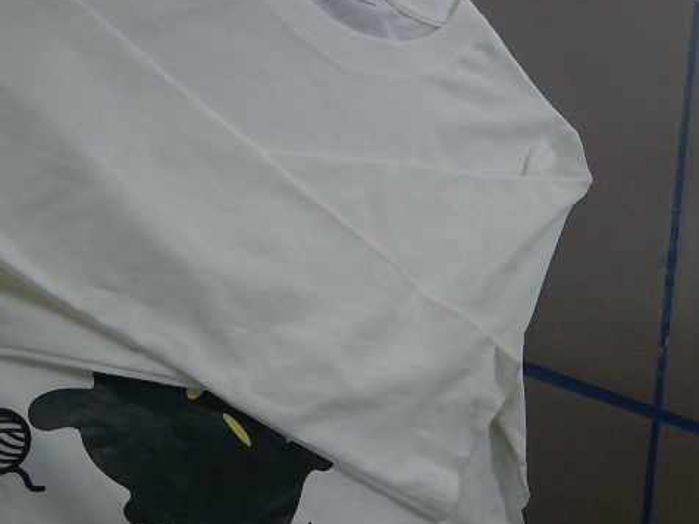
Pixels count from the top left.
the surface at <585, 162> observed depth: 0.540m
line length the surface at <585, 162> to the surface at <344, 63>: 0.221m
the surface at <238, 184> to the surface at <475, 25> straight line: 0.231m
nearer to lens (the surface at <475, 25> / the surface at <660, 57>): the surface at <475, 25>
nearer of the surface at <344, 63> and the surface at <41, 49>: the surface at <41, 49>
